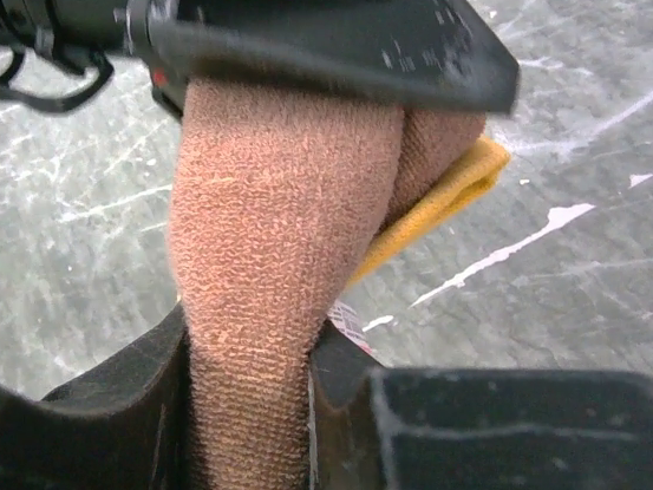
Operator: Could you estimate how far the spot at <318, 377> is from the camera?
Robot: Approximately 0.082 meters.
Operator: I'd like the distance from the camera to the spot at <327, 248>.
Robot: I'd estimate 0.102 meters.
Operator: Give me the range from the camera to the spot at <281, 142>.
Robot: It's about 0.105 meters away.
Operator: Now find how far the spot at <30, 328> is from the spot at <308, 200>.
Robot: It comes to 0.355 meters.
